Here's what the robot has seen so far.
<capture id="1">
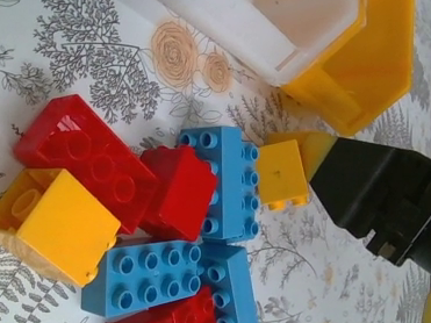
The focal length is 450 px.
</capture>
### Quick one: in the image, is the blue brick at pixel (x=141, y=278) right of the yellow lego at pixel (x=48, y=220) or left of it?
right

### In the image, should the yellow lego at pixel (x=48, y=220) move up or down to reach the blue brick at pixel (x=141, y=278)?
down

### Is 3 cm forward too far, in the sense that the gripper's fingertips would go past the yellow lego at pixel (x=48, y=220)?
no

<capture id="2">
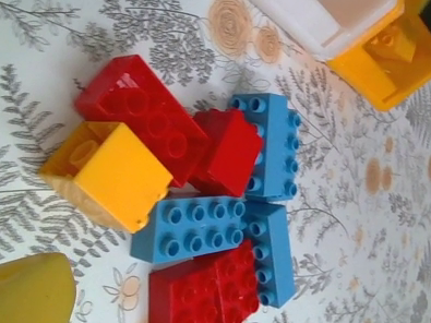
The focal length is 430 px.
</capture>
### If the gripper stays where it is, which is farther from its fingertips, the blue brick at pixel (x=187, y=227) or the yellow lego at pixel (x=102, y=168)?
blue brick

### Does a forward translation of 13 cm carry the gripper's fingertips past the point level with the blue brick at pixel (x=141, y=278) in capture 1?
yes

